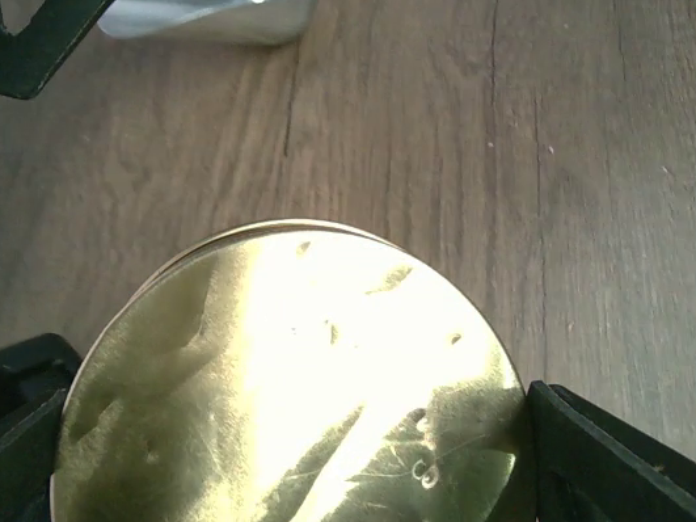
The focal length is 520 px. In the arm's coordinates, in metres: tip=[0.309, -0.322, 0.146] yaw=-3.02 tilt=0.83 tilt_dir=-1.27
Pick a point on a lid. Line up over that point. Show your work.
Lid: at (298, 384)
Where the gripper would land: (304, 419)
Offset right in the picture ~ 0.003 m
Offset up in the picture ~ 0.005 m
Picture right, in the arm's axes = (cos(yaw), sin(yaw)) = (cos(-3.02), sin(-3.02)) = (-0.993, -0.121)
Picture up, in the arm's axes = (-sin(yaw), cos(yaw)) = (0.121, -0.993)
Move = offset right * picture right + offset up * picture up = 0.003 * (-0.993, -0.121) + 0.005 * (0.121, -0.993) = (-0.002, -0.005) m
Goal = tip + move = (0.309, -0.322) + (-0.002, -0.005) = (0.307, -0.327) m
Distance to move = sqrt((-0.002)**2 + (-0.005)**2) = 0.005 m
Lined up before the move (within 0.02 m)? 0.005 < 0.02, so yes
